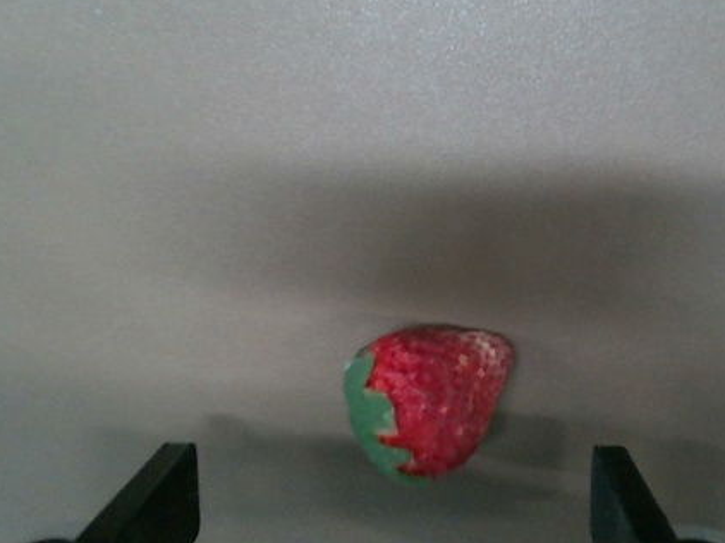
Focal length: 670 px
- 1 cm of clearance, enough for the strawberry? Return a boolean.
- False
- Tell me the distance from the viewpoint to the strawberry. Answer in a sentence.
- In camera coordinates, the strawberry has a depth of 13.3 cm.
